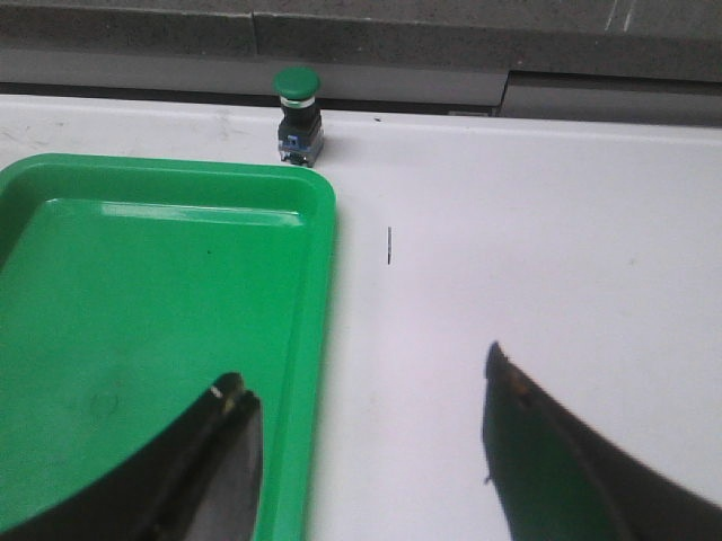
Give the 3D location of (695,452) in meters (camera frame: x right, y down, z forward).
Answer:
(0.204, 0.118, 0.337)

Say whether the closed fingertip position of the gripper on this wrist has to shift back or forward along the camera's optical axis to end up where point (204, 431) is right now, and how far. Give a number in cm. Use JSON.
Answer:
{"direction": "back", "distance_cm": 3.0}

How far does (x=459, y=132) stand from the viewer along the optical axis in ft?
1.71

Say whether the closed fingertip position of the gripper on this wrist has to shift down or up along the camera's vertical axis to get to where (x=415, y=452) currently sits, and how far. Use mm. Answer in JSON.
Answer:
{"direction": "down", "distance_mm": 85}

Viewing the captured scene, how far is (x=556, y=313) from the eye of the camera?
15.70 inches

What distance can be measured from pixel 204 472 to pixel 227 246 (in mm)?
353

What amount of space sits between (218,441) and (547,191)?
439 millimetres

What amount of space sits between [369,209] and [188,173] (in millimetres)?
145

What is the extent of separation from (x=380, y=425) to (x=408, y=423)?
0.02 meters

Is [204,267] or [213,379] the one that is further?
[204,267]

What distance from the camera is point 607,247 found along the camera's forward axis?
0.44 metres

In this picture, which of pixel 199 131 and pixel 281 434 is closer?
pixel 281 434

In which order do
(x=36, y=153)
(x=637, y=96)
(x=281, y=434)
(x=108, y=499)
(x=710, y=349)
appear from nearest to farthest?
(x=108, y=499) < (x=281, y=434) < (x=710, y=349) < (x=36, y=153) < (x=637, y=96)

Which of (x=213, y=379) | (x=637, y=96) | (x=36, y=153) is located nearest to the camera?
(x=213, y=379)

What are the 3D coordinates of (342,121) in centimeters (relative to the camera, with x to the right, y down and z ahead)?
(-1.4, -12.9, 52.8)

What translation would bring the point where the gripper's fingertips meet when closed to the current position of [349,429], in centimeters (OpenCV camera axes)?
(-0.8, 7.3, 22.3)

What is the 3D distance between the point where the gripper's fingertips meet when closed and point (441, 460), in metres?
0.24

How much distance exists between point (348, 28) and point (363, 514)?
36.8 centimetres

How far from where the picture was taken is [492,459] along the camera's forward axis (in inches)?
4.26

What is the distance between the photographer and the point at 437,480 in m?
0.32

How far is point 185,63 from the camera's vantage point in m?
0.50

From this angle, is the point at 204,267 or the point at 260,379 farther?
the point at 204,267

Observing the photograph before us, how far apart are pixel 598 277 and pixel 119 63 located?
45.2 centimetres

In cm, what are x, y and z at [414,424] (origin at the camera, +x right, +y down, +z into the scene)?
(3.5, 10.3, 34.3)

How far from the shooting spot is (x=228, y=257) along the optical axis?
41.8 cm

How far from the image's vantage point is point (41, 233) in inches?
16.80

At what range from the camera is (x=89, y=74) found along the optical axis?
1.724 ft
